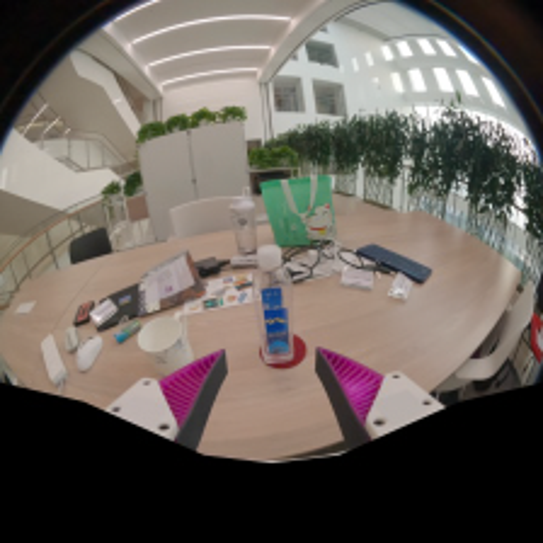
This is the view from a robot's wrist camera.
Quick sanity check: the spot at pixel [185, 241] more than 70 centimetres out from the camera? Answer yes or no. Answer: yes
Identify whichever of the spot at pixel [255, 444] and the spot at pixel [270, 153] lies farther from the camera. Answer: the spot at pixel [270, 153]
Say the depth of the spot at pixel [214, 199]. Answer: around 109.6 centimetres
